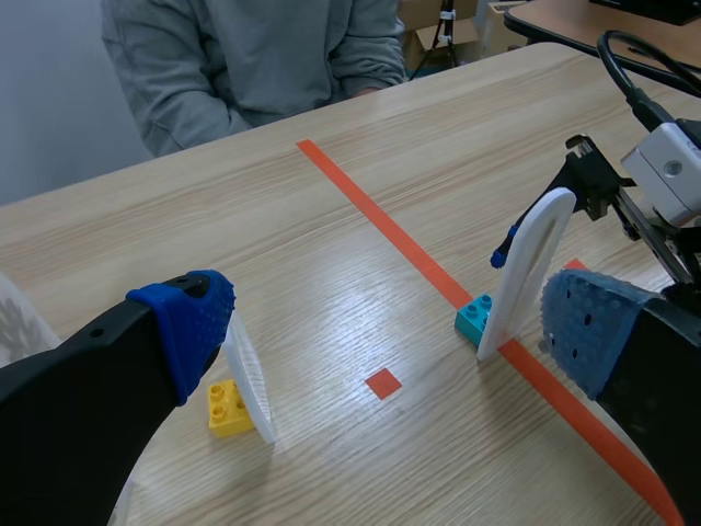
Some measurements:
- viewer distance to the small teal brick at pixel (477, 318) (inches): 13.1
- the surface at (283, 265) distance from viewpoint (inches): 15.7
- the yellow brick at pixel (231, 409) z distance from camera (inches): 11.3
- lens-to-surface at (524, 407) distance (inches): 12.0
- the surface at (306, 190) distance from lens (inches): 18.6
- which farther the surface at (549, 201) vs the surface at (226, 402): surface at (226, 402)
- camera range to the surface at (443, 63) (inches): 78.8
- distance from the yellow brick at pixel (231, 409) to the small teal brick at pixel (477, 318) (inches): 7.5
